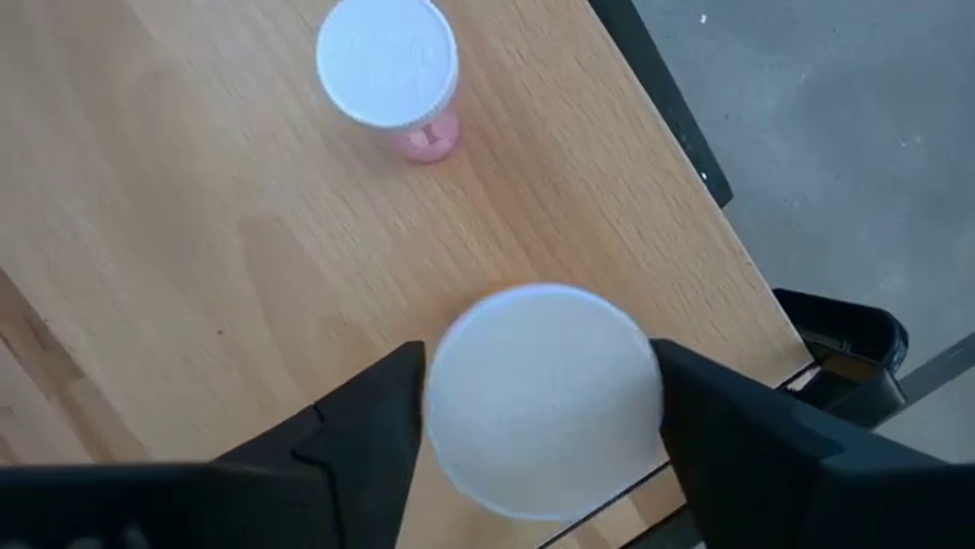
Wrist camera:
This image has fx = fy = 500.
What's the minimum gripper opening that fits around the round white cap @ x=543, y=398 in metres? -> approx. 0.044 meters
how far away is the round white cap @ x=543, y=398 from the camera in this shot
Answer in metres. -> approx. 0.091 meters
